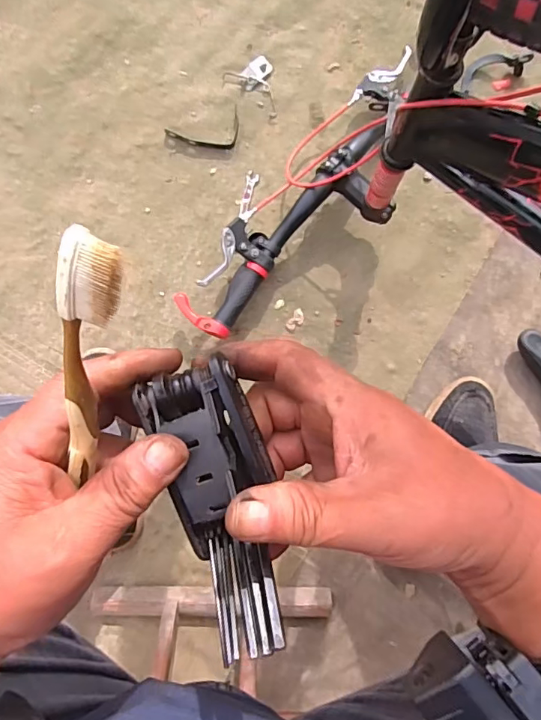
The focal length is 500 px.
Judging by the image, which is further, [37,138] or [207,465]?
[37,138]

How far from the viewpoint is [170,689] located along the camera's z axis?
0.956 feet

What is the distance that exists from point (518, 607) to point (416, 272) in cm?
59.0

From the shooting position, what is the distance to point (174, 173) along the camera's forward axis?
732 mm

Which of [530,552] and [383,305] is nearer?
[530,552]

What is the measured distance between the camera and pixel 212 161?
28.92 inches

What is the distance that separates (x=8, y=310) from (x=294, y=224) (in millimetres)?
427

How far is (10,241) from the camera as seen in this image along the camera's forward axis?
0.727 metres

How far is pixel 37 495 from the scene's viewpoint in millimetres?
197

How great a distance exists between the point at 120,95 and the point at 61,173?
14.2cm

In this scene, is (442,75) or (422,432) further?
(442,75)

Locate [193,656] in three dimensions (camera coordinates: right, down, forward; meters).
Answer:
(-0.106, 0.410, 0.695)

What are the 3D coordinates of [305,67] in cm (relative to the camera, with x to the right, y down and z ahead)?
(5.2, -43.7, 74.9)

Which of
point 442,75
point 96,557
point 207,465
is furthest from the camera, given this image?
point 442,75

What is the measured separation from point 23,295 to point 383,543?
0.687 meters

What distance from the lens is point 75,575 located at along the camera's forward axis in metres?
0.188

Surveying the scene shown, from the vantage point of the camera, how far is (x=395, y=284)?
740mm

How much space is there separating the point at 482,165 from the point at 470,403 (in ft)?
1.087

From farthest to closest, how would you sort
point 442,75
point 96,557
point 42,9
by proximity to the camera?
point 42,9, point 442,75, point 96,557

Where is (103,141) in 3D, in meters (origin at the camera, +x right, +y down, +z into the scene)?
(-0.243, -0.319, 0.731)

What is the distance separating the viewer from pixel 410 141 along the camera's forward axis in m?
0.519

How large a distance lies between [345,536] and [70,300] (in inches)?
4.99

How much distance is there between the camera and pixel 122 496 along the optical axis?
7.78 inches
